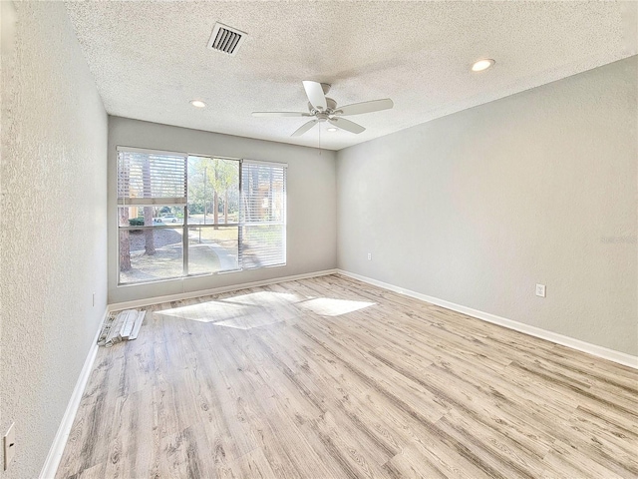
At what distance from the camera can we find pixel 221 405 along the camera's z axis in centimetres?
187

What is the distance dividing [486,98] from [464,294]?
92.5 inches

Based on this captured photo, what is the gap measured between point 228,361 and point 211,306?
5.06ft

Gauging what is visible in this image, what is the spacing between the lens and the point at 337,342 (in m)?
2.77

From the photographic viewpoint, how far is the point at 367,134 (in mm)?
4480

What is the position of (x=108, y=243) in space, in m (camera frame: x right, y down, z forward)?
(-2.77, 0.06, 3.58)

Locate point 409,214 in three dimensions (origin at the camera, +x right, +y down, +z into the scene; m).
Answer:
(1.41, -0.40, 4.25)

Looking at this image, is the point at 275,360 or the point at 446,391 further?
the point at 275,360

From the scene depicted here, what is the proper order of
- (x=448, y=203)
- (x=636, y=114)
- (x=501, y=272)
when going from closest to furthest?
(x=636, y=114), (x=501, y=272), (x=448, y=203)

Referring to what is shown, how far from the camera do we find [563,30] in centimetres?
191

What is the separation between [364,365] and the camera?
2.36 metres

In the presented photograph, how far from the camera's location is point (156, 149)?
3.85 m

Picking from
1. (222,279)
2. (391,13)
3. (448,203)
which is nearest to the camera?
(391,13)

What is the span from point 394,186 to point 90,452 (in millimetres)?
4383

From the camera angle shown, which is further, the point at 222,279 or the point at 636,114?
the point at 222,279

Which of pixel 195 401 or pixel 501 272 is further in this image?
pixel 501 272

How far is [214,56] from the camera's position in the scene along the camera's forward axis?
222 centimetres

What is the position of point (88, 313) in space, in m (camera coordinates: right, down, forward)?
(-1.98, 0.64, 2.34)

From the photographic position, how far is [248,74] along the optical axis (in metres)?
2.49

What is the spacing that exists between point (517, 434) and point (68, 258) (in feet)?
9.82

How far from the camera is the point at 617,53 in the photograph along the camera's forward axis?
218 centimetres

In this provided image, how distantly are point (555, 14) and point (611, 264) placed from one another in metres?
2.07

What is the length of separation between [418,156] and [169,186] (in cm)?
369
